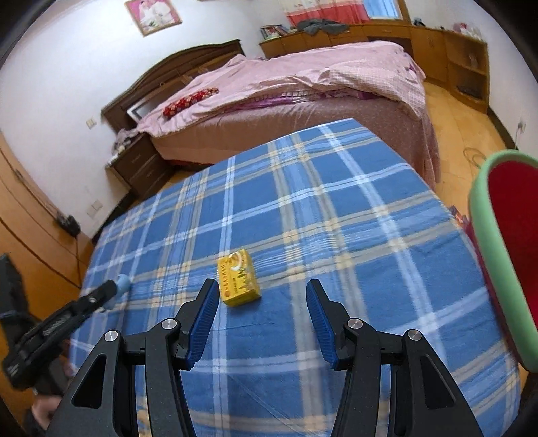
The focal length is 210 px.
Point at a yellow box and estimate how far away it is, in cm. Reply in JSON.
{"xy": [239, 281], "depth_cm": 15.5}
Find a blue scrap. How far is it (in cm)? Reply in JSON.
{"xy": [123, 284], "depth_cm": 21.2}
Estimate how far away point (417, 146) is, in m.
0.488
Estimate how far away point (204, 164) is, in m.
1.375
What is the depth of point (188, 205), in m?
0.283
